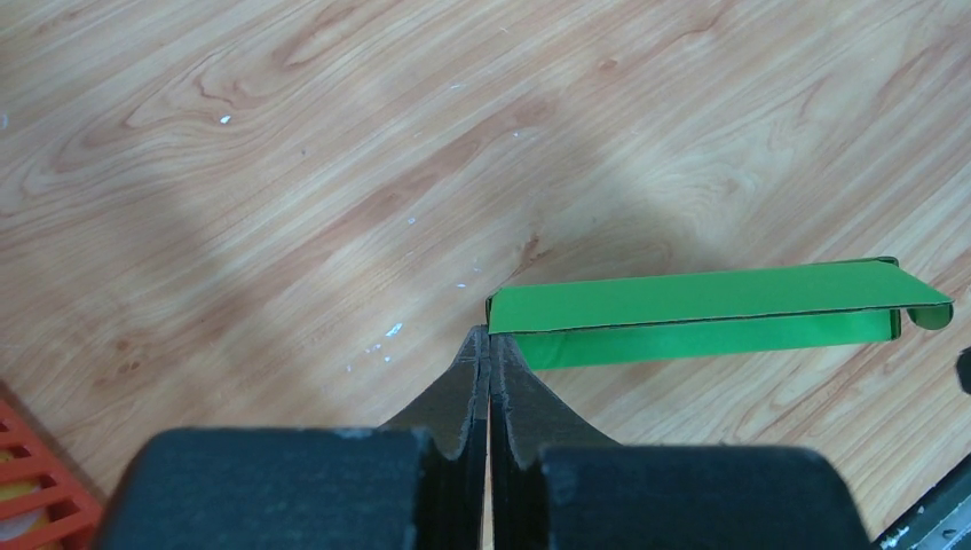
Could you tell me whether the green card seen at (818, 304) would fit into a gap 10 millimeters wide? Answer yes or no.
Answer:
no
